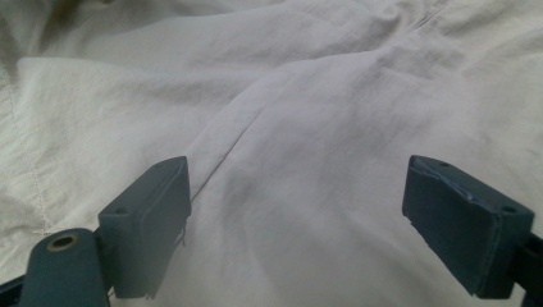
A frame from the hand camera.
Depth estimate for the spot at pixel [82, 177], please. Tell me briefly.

Depth: 15.3 cm.

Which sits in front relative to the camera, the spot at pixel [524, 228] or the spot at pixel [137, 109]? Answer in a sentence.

It looks like the spot at pixel [524, 228] is nearer.

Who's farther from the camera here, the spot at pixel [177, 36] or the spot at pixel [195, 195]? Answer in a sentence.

The spot at pixel [177, 36] is farther.

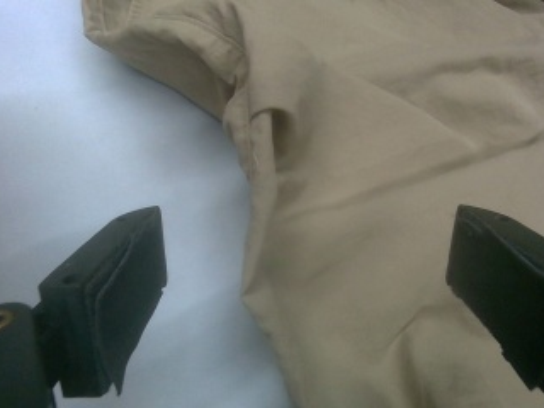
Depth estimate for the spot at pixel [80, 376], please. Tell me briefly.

Depth: 6.4 cm.

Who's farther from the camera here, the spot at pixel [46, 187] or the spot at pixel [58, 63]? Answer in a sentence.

The spot at pixel [58, 63] is farther.

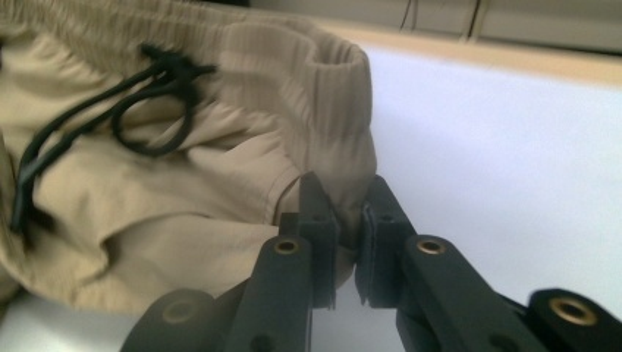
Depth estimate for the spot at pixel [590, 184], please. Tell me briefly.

Depth: 20.3 cm.

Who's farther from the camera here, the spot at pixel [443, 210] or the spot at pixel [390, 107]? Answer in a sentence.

The spot at pixel [390, 107] is farther.

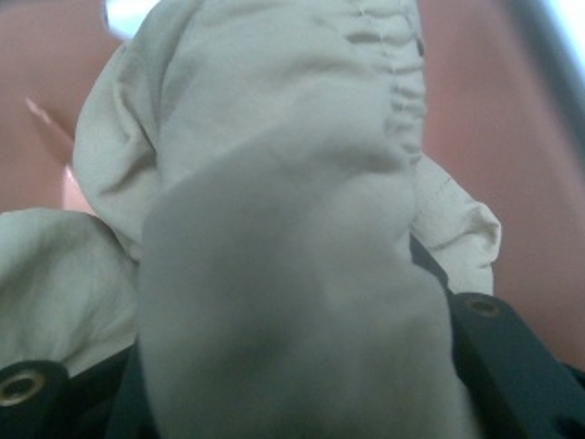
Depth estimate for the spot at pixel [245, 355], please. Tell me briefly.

Depth: 6.3 cm.

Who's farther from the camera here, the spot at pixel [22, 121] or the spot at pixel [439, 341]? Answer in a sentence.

The spot at pixel [22, 121] is farther.

